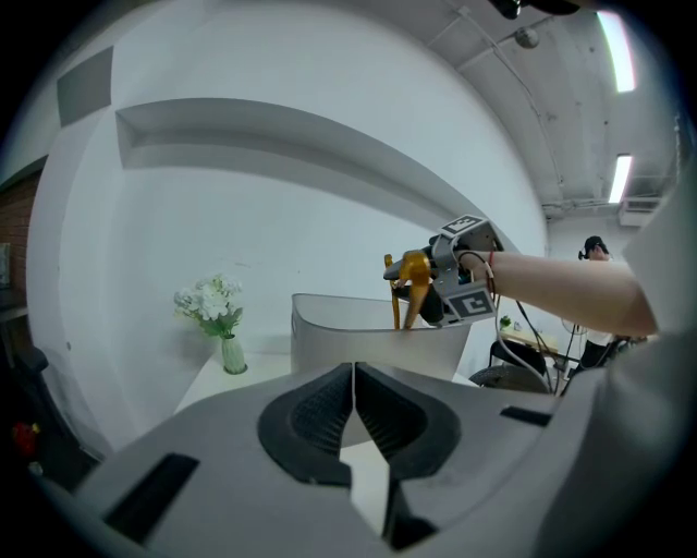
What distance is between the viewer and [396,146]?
450mm

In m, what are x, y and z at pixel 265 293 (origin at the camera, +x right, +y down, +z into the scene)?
(-0.263, 0.045, 0.479)

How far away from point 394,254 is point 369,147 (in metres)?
0.414

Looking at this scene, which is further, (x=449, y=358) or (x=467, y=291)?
(x=449, y=358)

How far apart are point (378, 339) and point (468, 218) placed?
0.789 feet

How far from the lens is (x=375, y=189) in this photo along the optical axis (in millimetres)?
610

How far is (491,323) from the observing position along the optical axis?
121.2cm

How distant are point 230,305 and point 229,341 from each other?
0.110m

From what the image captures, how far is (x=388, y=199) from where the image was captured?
2.098 feet

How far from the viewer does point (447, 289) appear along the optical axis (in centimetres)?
18.4

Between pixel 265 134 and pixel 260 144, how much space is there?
3.7cm

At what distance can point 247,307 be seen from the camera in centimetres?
45.9

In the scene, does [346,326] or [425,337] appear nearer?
[425,337]

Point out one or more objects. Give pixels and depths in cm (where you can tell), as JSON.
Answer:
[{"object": "container", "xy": [326, 334], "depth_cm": 18.3}, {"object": "hanger", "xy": [414, 270]}]

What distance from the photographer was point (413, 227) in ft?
2.314

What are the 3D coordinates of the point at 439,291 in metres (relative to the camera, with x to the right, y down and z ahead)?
(0.114, 0.015, 0.192)

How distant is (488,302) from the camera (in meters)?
0.156

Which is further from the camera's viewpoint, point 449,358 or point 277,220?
point 277,220
